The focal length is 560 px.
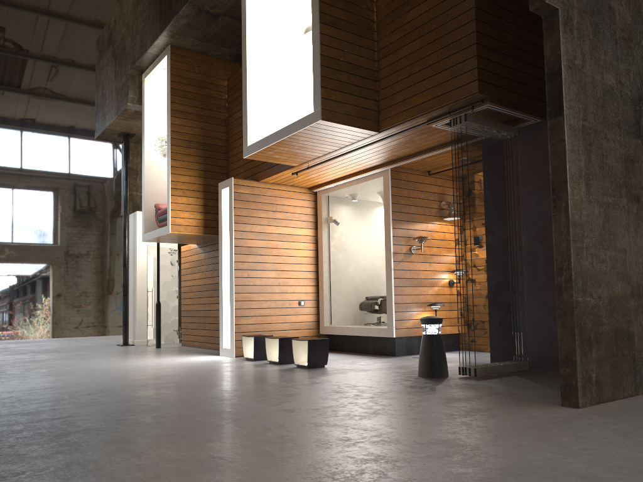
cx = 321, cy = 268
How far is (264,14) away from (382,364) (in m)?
5.56

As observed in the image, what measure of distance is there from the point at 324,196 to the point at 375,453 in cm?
773

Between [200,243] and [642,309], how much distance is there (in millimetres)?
8762

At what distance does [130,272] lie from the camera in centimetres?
1369

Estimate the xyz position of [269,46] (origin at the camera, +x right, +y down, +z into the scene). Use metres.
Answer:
(-0.80, -3.40, 8.52)

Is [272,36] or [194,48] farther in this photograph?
[194,48]

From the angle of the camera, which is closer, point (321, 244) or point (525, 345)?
point (525, 345)

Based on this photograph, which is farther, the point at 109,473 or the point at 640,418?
the point at 640,418

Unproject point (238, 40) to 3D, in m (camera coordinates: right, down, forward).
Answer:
(-1.53, -4.20, 10.23)

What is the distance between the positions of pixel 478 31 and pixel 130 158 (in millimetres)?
10423

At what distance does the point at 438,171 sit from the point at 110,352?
7230 millimetres

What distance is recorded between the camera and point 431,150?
26.1 ft

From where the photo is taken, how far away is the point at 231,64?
36.2 feet

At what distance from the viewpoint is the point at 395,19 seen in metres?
7.02

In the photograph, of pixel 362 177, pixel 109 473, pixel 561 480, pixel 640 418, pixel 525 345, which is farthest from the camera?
pixel 362 177

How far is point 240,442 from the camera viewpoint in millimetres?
3459

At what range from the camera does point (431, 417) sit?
13.5 ft

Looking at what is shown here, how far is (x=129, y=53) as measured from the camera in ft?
37.8

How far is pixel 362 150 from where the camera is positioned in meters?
8.03

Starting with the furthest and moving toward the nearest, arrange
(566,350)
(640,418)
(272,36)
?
(272,36) > (566,350) > (640,418)

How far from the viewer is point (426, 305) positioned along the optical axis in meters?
9.19

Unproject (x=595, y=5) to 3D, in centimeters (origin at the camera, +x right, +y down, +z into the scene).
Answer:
(240, -230, 487)

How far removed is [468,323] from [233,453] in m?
3.76
